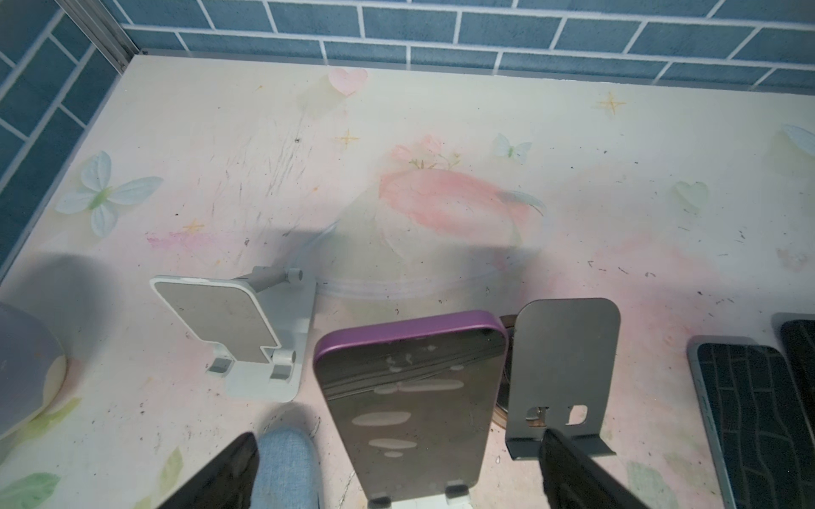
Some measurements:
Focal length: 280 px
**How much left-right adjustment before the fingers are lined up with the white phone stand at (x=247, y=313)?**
3.7 inches left, roughly.

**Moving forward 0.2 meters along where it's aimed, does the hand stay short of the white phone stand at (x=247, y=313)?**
nope

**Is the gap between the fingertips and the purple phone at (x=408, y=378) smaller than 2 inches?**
yep

